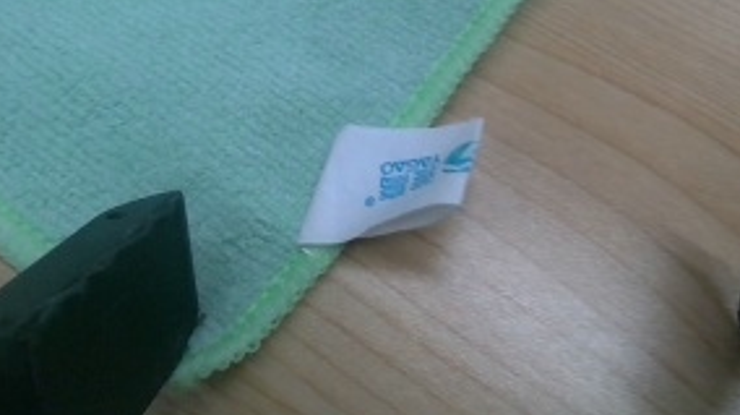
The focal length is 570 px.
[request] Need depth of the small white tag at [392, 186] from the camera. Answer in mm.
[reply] It's about 103 mm away.
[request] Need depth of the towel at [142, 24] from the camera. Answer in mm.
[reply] It's about 121 mm away.
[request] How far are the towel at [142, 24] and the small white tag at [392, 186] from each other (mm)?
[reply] It comes to 67 mm.
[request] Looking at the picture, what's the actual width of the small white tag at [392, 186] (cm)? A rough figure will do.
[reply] roughly 3 cm
